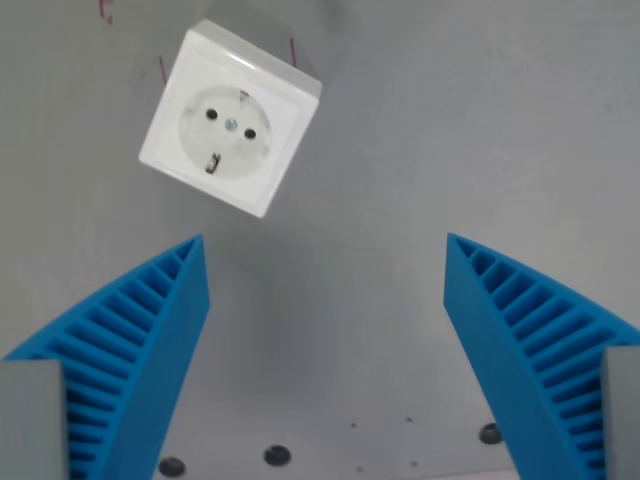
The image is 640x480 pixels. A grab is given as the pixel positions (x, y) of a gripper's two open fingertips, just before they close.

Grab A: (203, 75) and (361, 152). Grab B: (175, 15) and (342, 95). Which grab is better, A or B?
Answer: B

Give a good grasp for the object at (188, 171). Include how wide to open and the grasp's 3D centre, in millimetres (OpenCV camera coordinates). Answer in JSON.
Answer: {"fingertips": [[152, 74], [313, 156]], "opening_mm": 82, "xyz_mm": [-41, -61, 285]}

